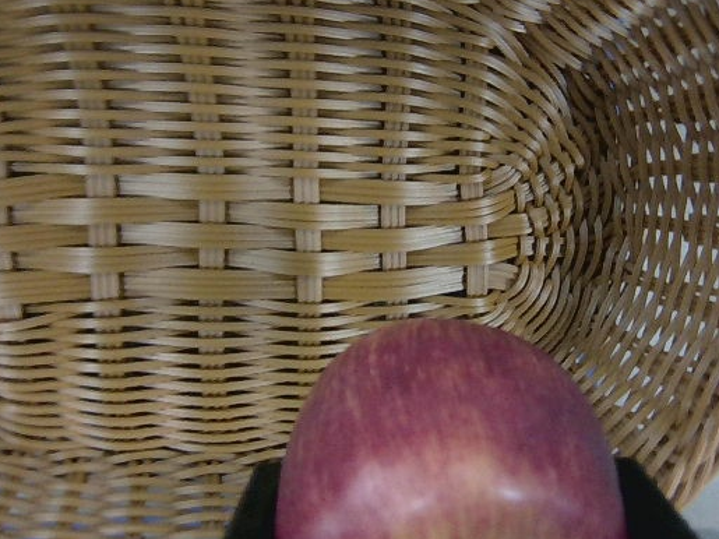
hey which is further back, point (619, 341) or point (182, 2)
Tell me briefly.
Comparing point (619, 341) with point (182, 2), the object at greater depth is point (619, 341).
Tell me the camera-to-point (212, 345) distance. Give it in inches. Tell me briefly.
From where the picture was taken, point (212, 345) is about 9.2 inches away.
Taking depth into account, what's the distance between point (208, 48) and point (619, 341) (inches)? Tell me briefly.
The real-world distance between point (208, 48) and point (619, 341) is approximately 7.2 inches.
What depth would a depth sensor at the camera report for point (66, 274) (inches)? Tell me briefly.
Looking through the camera, point (66, 274) is about 8.7 inches away.
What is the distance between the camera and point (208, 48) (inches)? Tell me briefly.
The distance between the lens and point (208, 48) is 8.1 inches.
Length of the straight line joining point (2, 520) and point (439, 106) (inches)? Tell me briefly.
Straight-line distance, point (2, 520) to point (439, 106): 7.8 inches.
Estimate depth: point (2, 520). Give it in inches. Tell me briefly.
In camera coordinates, point (2, 520) has a depth of 8.6 inches.
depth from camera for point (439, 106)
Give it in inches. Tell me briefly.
The camera is separated from point (439, 106) by 8.8 inches.
